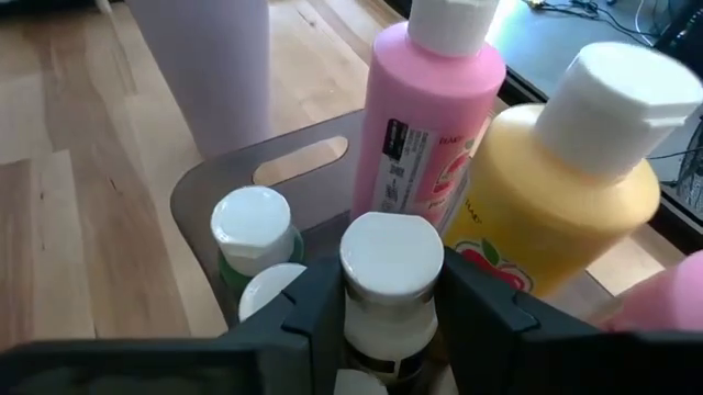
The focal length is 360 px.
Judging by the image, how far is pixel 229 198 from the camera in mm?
125

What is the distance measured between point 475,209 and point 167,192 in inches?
8.66

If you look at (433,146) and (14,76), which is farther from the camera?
(14,76)

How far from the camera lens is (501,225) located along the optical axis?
98mm

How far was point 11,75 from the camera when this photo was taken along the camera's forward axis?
305 millimetres

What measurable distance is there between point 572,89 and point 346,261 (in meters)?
0.065

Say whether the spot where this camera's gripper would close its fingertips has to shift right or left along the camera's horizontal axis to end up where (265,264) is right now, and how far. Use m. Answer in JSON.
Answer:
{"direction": "left", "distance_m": 0.042}

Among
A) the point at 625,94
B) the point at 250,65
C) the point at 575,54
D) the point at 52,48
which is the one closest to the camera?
the point at 625,94

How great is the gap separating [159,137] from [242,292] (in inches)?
7.88

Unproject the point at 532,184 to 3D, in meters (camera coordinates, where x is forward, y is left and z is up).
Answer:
(0.088, -0.043, 0.003)

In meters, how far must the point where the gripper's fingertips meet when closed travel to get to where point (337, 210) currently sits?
0.134

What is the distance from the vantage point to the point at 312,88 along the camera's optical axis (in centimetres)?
33.4

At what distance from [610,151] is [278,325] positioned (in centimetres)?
7.9

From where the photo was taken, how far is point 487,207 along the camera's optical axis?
0.328ft

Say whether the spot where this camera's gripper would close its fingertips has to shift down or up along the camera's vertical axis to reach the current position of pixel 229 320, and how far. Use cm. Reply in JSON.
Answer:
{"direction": "down", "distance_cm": 3.2}

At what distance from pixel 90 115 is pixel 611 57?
344 millimetres

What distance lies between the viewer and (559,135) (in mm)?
84

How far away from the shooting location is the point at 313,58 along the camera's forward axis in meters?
0.364

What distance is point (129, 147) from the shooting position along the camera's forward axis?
0.269 m

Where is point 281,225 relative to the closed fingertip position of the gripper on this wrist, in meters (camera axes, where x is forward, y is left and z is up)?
(0.010, 0.036, 0.009)

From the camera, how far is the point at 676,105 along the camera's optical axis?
7.2 cm

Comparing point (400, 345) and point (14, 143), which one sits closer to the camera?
point (400, 345)

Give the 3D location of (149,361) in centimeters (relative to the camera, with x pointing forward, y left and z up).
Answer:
(3.4, 2.0, -1.6)

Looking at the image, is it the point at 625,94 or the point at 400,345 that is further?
the point at 400,345

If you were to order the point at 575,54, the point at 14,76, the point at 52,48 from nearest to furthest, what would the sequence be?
the point at 14,76 → the point at 52,48 → the point at 575,54

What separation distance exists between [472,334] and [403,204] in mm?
91

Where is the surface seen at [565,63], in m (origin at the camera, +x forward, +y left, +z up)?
(2.045, -1.195, 0.776)
